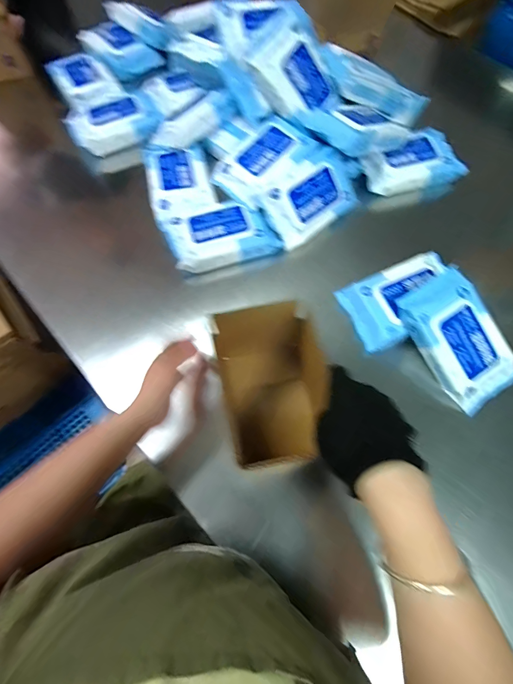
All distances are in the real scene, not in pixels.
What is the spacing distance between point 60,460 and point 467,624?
1.162ft

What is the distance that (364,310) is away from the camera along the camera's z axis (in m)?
0.514

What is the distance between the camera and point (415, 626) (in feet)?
0.786

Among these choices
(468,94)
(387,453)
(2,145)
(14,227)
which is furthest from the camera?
(468,94)

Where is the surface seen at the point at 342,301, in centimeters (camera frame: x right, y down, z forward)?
(13.3, -6.3, 52.9)

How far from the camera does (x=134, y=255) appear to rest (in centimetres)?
144.9

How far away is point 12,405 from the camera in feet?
2.227

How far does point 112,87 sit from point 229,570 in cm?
85.9

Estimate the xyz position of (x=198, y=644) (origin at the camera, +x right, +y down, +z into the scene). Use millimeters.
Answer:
(-33, 172, 195)

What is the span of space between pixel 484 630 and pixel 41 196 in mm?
1436

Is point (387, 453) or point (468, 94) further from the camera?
point (468, 94)

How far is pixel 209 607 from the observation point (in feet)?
0.746

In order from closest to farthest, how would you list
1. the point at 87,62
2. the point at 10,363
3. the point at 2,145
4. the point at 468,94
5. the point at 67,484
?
the point at 67,484, the point at 10,363, the point at 87,62, the point at 2,145, the point at 468,94

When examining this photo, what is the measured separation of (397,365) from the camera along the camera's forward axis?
54.6 centimetres

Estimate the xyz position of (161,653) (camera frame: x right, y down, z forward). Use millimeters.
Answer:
(-52, 170, 187)

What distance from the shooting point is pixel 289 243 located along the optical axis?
56.8 centimetres

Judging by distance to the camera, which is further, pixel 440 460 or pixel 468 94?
pixel 468 94

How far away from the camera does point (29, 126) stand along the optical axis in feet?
2.822

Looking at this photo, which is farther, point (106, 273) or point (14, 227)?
point (106, 273)

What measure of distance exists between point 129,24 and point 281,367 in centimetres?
80.3

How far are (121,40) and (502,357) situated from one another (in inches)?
37.36

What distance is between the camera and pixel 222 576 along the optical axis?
0.909ft

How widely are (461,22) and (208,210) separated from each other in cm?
83.1
